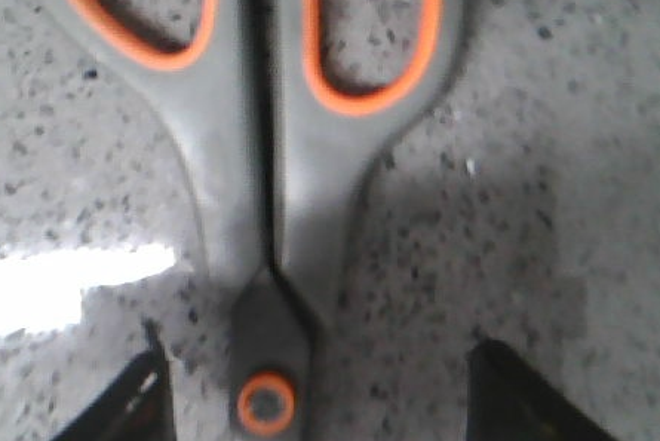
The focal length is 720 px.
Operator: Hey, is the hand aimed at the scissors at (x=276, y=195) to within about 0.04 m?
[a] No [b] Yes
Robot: [b] Yes
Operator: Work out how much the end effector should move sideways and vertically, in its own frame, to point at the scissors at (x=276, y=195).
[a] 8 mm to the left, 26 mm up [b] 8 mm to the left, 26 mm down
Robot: [a] 8 mm to the left, 26 mm up
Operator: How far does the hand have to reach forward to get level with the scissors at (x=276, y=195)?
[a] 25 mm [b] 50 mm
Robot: [a] 25 mm
